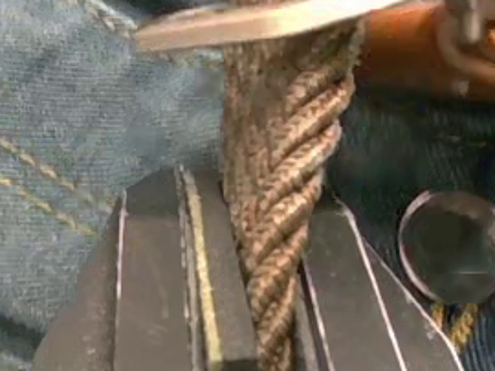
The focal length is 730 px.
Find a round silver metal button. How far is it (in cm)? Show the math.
Position in the image: (453, 234)
Edge pixels: (454, 191), (454, 305)
Size in the image = 305 − 191 = 114 px
Real size ≈ 1.6 cm
Depth = focal length × real size / size in the image = 730 × 1.6 / 114 = 10.2 cm
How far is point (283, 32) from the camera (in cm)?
6.7
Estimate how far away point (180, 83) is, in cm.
13.3
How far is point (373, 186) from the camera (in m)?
0.109
